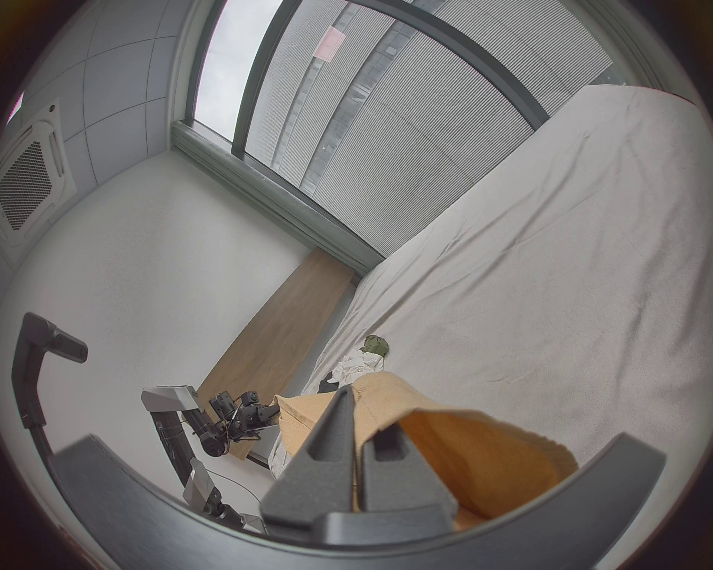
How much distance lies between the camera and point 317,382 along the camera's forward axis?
3.006 feet

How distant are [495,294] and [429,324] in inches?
7.68

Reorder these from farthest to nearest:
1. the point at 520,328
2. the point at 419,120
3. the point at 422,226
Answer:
the point at 422,226 → the point at 419,120 → the point at 520,328

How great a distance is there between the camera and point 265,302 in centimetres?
116.4

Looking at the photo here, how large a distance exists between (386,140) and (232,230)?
50.73 inches

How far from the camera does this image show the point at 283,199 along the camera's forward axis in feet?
4.363

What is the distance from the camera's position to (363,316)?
986 millimetres

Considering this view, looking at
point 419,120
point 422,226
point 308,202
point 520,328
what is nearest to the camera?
point 520,328

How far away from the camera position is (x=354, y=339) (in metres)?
0.869

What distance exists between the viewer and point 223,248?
1235 mm

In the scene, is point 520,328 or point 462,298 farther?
point 462,298

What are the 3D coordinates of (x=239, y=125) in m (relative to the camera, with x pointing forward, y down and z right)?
(1.135, -1.304, -0.951)

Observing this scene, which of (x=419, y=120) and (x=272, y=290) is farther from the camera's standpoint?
(x=272, y=290)

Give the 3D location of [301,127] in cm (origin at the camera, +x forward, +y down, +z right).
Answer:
(109.3, -111.8, -38.4)

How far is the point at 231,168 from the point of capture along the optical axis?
126.0cm

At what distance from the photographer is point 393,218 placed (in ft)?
4.409

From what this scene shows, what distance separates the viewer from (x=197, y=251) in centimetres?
111.2

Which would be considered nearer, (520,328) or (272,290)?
(520,328)

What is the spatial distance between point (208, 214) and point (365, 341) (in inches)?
61.48

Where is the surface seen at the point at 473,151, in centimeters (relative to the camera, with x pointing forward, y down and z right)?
(84.7, -75.4, 66.3)

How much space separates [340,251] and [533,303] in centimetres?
136.1

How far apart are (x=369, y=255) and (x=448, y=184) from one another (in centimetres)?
75.6

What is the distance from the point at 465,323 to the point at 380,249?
3.995ft
